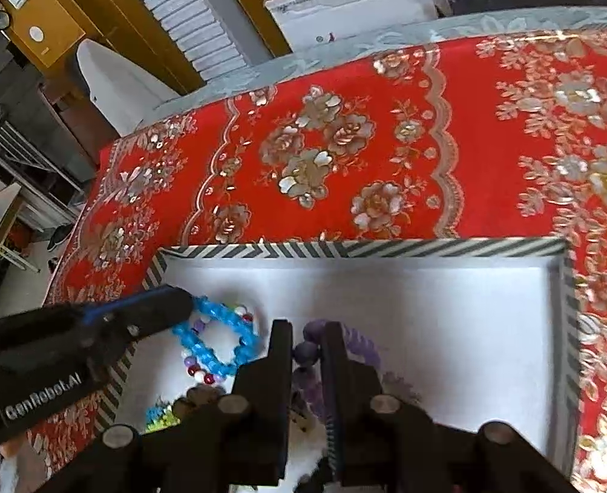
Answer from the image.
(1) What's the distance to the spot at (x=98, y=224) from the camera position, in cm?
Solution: 48.5 cm
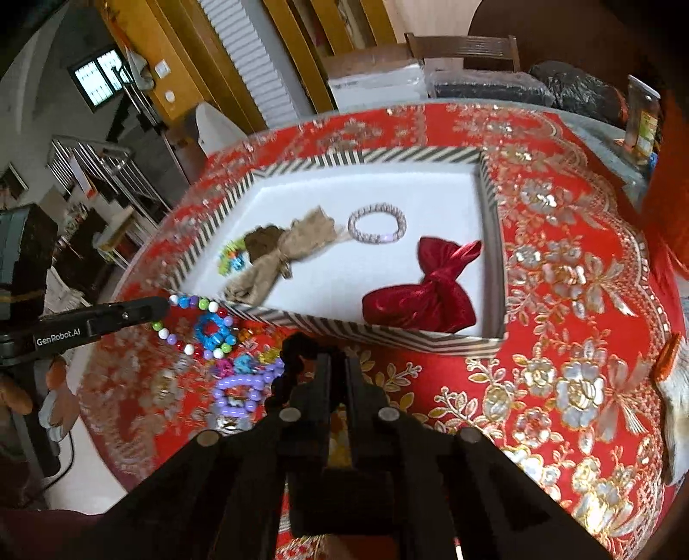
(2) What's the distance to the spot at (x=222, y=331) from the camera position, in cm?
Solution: 22.9 cm
